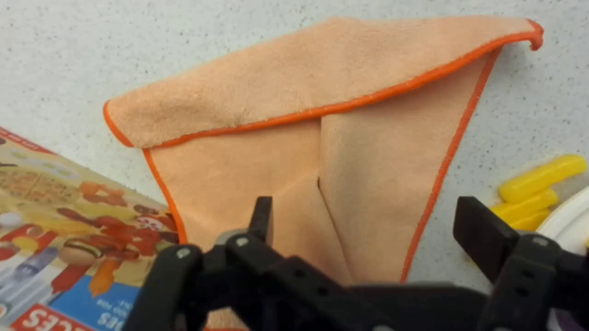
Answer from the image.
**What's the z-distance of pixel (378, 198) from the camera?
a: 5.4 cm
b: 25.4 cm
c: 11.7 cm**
b

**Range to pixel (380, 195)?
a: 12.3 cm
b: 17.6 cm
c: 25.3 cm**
c

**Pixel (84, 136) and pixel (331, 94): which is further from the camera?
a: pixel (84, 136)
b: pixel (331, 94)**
a

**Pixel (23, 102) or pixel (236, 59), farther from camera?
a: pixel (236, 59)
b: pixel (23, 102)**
b

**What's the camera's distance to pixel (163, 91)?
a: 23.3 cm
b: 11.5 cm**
a

